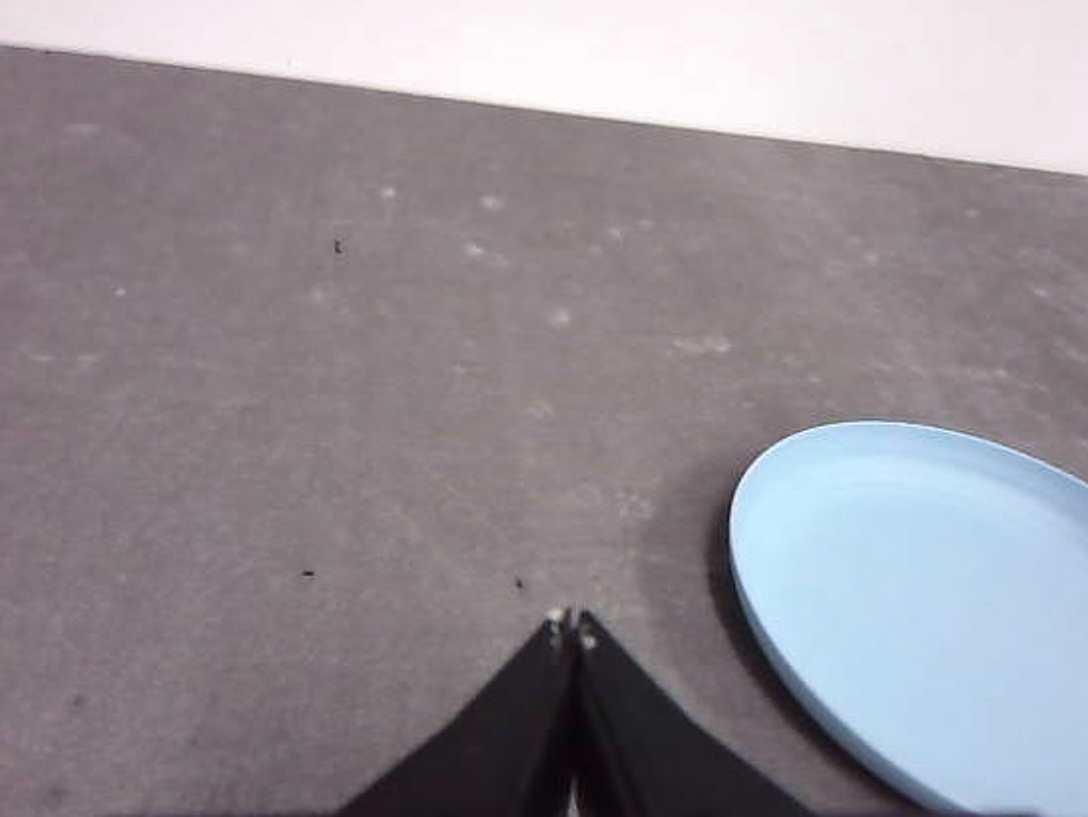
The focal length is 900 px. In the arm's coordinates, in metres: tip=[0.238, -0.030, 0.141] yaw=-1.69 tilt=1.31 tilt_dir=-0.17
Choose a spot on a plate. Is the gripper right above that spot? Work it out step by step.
Plate: pixel (979, 618)
Spot straight below the gripper: below the picture
Offset right in the picture ≈ 0.177 m
Offset up in the picture ≈ 0.162 m
Picture right, in the arm's axes = (cos(yaw), sin(yaw)) = (cos(-1.69), sin(-1.69)) = (-0.119, -0.993)
Picture up, in the arm's axes = (-sin(yaw), cos(yaw)) = (0.993, -0.119)
Move = offset right × picture right + offset up × picture up = 0.177 × (-0.119, -0.993) + 0.162 × (0.993, -0.119) = (0.140, -0.195) m
New position = tip + move = (0.238, -0.030) + (0.140, -0.195) = (0.378, -0.225) m
Length of the move = √(0.140² + (-0.195)²) = 0.240 m
Lined up (within 0.02 m)? 0.240 ≥ 0.02, so no
